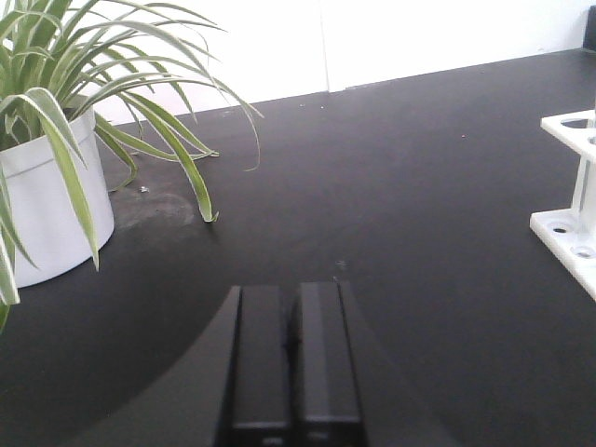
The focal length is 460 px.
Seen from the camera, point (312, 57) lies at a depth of 76.3 centimetres.
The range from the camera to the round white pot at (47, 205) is 37.6 centimetres.
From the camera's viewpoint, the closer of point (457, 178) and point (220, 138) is point (457, 178).
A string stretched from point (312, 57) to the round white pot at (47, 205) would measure 51.5 centimetres.
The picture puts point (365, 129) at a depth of 61.9 centimetres.
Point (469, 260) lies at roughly 35.9 centimetres from the camera.
